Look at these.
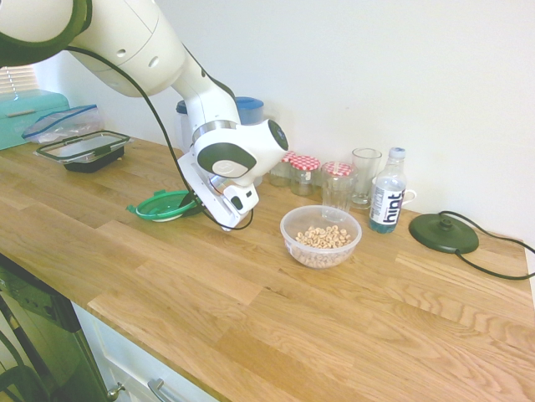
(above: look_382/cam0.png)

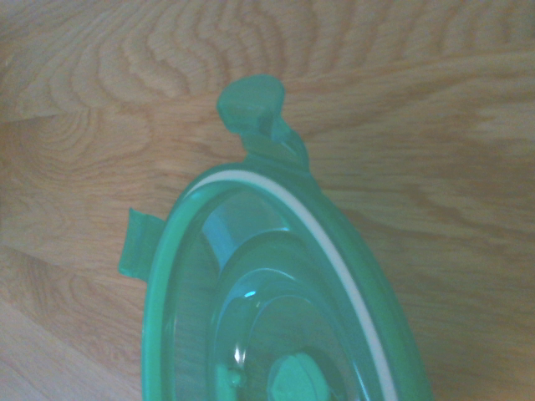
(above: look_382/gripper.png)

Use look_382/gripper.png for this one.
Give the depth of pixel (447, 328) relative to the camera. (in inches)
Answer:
5.5 inches
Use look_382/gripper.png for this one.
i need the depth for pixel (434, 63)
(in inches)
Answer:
5.3 inches
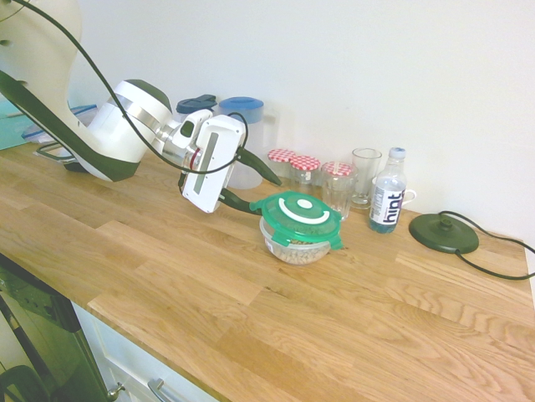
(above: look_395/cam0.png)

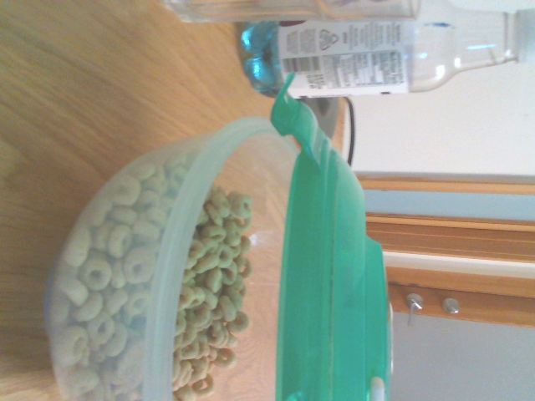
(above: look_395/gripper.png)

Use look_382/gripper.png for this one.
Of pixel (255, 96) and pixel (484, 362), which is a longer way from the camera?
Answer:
Pixel (255, 96)
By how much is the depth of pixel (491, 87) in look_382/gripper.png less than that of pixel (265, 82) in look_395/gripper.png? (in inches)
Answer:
9.6 inches
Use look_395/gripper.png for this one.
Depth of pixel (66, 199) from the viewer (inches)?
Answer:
9.2 inches
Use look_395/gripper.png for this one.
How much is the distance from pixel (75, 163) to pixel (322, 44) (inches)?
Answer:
7.1 inches
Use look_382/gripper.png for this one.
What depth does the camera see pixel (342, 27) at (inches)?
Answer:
6.1 inches
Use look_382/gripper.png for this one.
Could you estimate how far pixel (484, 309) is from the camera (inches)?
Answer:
5.2 inches
